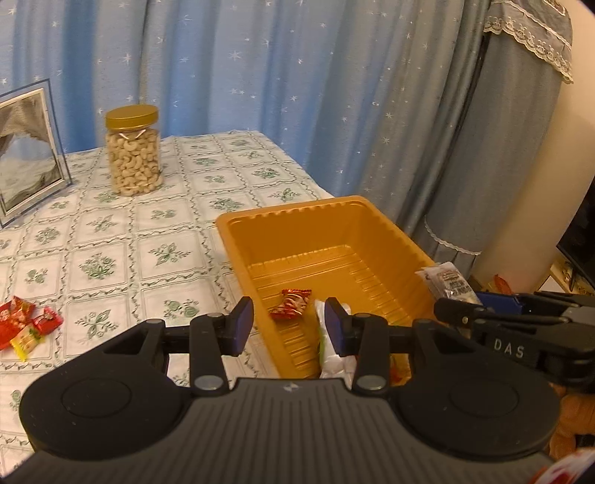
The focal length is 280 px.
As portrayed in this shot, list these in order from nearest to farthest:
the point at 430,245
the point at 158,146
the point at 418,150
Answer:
the point at 158,146 → the point at 418,150 → the point at 430,245

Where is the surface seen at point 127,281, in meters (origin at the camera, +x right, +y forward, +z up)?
(-0.193, 0.286, -0.054)

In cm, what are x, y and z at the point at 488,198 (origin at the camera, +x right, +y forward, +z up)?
(84.5, 96.0, 15.5)

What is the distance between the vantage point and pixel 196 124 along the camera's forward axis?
2.361ft

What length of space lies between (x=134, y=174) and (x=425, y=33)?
1.150 m

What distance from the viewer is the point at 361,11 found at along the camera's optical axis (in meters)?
0.620

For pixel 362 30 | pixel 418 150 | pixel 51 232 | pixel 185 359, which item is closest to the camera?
pixel 185 359

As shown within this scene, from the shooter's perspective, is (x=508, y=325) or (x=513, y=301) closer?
(x=508, y=325)

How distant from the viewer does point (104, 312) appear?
0.247 metres

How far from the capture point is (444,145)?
41.79 inches

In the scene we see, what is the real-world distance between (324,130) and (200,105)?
0.429m

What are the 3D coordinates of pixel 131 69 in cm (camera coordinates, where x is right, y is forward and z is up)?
(-38.2, 50.2, 40.1)

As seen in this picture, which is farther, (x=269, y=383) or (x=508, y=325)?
(x=508, y=325)

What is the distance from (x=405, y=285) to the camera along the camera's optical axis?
0.316 m

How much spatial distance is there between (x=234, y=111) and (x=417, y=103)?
0.779m

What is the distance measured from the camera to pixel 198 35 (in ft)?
1.865

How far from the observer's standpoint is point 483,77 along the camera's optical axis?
2.579 feet

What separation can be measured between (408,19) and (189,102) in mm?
853

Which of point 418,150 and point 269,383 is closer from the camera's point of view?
point 269,383

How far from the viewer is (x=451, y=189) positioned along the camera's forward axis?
1.073 m

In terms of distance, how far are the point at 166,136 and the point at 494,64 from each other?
121.6 cm

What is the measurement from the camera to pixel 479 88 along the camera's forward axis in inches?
32.51

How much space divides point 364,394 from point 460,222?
1.263 m
